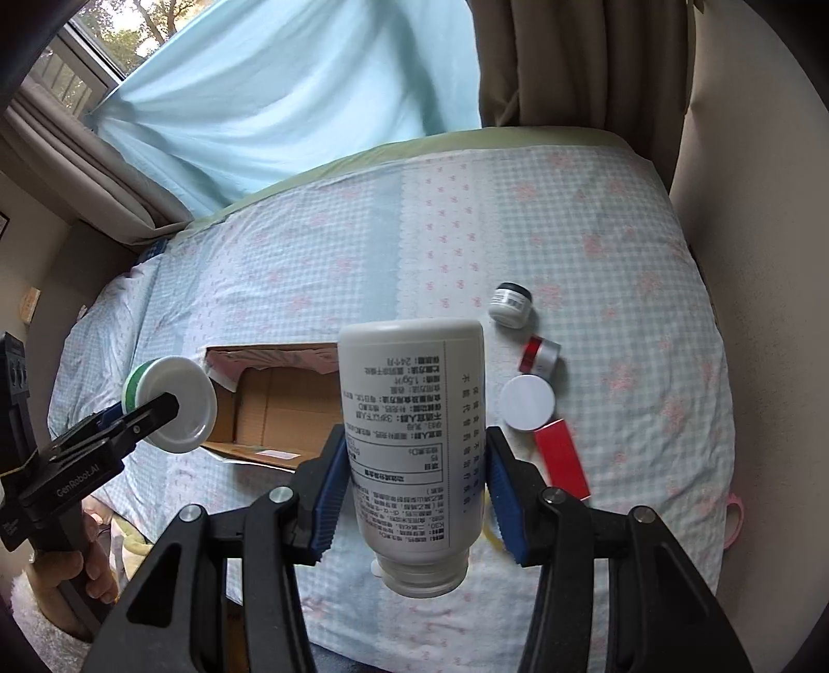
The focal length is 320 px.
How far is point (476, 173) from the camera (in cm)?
53.8
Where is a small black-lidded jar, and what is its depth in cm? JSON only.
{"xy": [511, 306], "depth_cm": 39.7}
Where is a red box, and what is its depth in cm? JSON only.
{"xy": [561, 457], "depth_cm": 33.3}
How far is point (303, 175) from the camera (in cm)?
72.1
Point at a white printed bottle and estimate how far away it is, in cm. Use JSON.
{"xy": [414, 444], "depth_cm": 8.4}
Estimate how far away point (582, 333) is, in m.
0.400
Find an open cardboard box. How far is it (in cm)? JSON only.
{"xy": [280, 408], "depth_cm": 51.5}
